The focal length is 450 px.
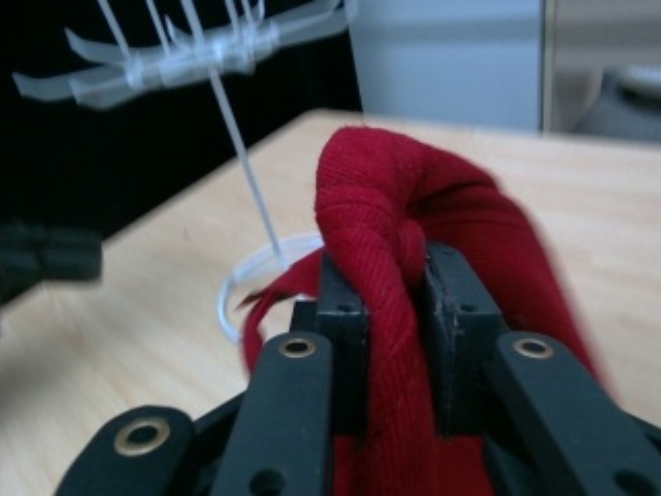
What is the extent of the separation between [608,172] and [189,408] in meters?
0.424

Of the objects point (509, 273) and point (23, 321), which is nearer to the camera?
point (509, 273)

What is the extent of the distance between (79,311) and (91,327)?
0.041 meters

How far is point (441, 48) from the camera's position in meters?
1.477

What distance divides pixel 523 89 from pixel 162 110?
3.543 feet

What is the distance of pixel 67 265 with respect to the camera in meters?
0.347

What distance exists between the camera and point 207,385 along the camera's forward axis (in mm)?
339

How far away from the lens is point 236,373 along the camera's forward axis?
0.341 meters

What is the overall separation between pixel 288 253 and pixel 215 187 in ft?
0.730

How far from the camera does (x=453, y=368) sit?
7.8 centimetres

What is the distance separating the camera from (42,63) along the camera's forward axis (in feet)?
3.386

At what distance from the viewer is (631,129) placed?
59.82 inches

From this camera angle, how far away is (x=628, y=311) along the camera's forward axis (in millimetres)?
294

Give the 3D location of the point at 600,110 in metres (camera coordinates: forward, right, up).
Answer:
(1.672, 1.036, 0.528)

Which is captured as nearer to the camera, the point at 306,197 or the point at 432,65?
the point at 306,197

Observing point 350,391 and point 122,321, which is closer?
point 350,391

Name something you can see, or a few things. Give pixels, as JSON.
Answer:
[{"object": "red cloth", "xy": [376, 195]}]

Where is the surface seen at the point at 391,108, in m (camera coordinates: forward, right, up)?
(1.736, 0.239, 0.542)
